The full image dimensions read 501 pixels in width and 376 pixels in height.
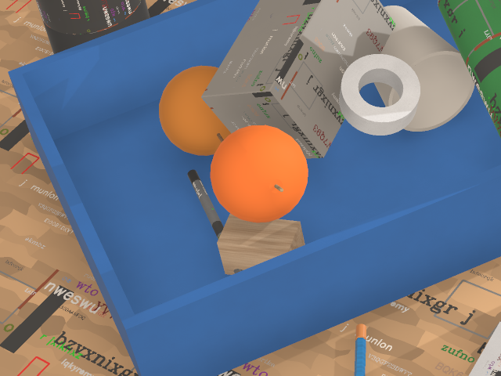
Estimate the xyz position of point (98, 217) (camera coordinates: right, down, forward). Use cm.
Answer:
(-11.4, 2.2, 115.3)

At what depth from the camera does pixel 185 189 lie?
1.16 m

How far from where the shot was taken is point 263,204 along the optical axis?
3.405 feet

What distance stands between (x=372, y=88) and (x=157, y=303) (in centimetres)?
25.9

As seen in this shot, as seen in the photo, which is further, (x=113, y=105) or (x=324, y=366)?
(x=113, y=105)

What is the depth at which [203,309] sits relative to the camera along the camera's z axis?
0.98 m

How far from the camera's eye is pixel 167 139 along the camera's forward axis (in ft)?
3.95

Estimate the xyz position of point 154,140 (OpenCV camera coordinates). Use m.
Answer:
(-0.075, -0.037, 1.206)

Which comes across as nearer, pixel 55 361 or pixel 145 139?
pixel 55 361

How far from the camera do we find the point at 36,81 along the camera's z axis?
1187mm

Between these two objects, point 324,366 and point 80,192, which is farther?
point 80,192

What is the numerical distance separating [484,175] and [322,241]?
118 mm

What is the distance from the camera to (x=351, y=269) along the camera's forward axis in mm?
1011

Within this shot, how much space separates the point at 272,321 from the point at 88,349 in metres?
0.14

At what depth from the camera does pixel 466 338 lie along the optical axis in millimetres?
1012

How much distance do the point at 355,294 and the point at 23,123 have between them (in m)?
0.36

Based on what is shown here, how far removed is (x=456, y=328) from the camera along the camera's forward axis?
1020 millimetres
